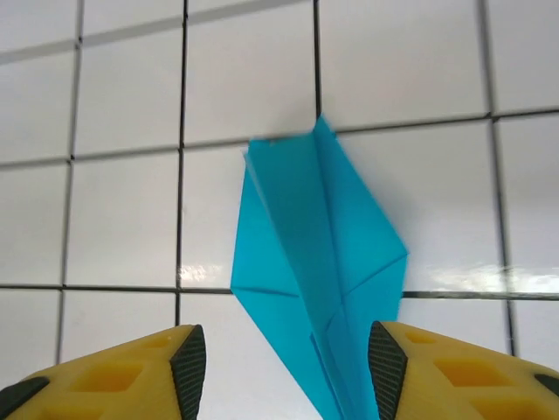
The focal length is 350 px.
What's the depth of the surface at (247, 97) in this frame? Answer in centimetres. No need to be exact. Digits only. 24
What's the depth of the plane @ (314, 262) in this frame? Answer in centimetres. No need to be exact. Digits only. 20
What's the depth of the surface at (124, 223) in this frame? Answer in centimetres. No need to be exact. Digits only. 25
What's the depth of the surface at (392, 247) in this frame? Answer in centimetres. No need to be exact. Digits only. 20
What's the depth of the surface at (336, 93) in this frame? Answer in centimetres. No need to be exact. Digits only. 22
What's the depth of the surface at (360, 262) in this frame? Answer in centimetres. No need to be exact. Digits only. 20
